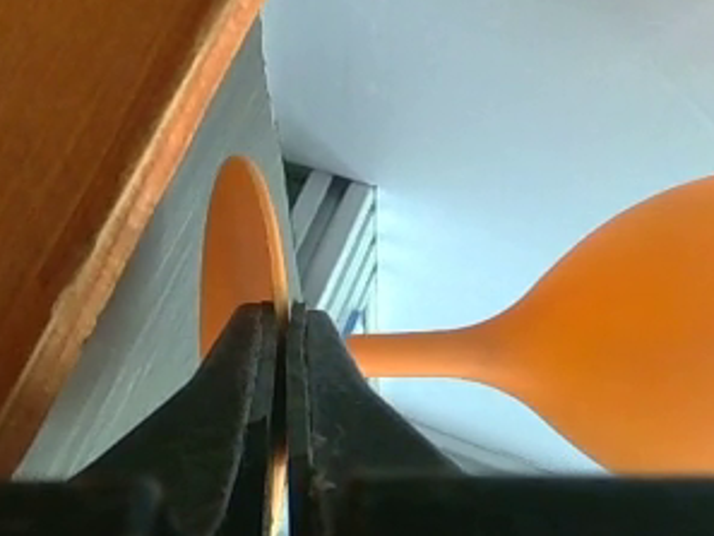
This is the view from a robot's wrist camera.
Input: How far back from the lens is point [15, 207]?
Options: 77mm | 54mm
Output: 77mm
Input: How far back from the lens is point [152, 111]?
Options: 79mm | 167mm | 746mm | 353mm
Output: 79mm
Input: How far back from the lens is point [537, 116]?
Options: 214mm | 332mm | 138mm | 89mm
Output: 332mm
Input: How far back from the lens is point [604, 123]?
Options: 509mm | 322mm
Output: 322mm
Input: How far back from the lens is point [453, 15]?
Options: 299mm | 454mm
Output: 299mm
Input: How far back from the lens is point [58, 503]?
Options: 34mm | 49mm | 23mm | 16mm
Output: 34mm
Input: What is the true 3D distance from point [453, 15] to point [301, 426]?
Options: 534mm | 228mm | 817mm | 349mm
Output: 228mm
